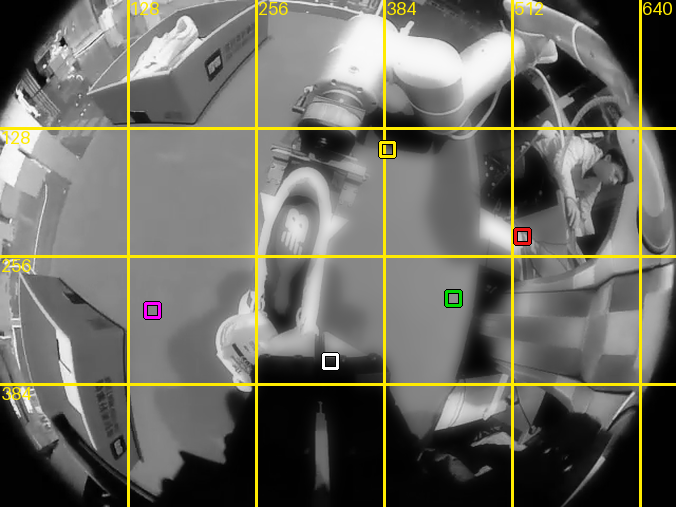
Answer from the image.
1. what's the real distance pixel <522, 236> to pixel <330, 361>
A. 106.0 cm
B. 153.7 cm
A
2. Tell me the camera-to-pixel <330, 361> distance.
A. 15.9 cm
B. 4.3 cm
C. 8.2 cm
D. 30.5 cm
C
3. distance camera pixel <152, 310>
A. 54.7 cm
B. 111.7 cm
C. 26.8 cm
C
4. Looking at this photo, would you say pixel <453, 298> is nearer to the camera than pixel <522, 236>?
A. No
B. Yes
B
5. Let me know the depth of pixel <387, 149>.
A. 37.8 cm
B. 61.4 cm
A
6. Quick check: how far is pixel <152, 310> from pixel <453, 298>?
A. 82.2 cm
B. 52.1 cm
B
